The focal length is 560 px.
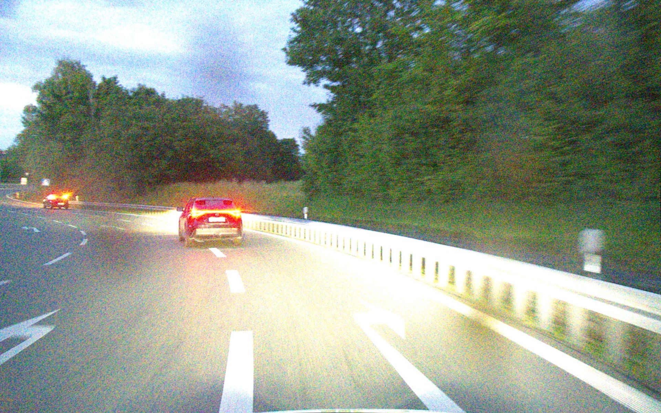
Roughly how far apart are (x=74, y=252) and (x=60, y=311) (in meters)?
10.2

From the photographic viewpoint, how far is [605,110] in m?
11.0

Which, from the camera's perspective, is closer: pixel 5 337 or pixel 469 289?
pixel 5 337

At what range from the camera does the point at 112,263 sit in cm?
1400

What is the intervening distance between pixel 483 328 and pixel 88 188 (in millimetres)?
72094

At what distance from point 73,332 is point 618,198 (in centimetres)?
984

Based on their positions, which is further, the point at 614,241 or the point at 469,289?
the point at 469,289

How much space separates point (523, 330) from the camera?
661 centimetres

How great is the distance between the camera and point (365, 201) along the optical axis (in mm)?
24058

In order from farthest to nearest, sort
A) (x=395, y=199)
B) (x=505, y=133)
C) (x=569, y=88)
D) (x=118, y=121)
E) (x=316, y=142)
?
1. (x=118, y=121)
2. (x=316, y=142)
3. (x=395, y=199)
4. (x=505, y=133)
5. (x=569, y=88)

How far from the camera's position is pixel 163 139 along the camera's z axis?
54.0 meters

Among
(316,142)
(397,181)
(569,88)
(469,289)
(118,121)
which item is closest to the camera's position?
(469,289)

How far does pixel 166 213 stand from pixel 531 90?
3722cm

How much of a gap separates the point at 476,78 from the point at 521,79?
1.61 m

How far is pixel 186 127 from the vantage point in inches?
2241

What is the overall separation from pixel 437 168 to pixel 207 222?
7.61 m

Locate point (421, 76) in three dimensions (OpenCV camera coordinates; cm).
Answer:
(305, -431, 1988)

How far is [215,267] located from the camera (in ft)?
43.1

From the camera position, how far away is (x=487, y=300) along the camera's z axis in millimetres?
8590

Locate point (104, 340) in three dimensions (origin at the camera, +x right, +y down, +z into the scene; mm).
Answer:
(-2645, 1502, 6356)

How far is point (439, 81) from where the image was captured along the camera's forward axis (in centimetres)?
1757

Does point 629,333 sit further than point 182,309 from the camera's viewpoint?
No

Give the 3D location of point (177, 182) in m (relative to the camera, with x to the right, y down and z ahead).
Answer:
(-15.88, -2.00, 55.68)
